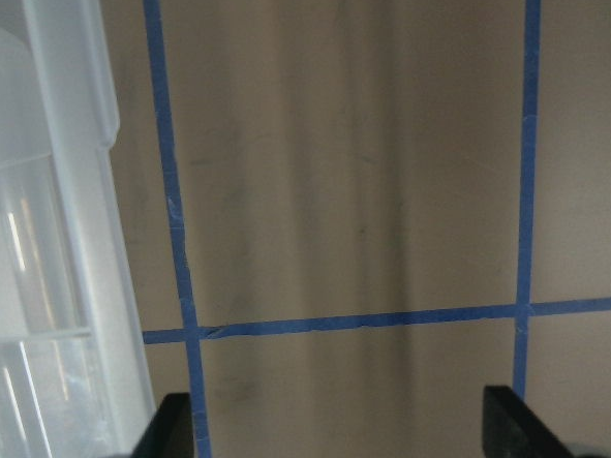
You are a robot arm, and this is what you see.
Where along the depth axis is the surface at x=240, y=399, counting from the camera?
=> Around 35.2cm.
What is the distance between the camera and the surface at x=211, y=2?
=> Looks like 29.1cm.
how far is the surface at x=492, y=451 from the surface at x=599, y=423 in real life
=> approx 30.5cm
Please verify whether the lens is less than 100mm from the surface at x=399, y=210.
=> Nope
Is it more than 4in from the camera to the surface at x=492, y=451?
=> Yep
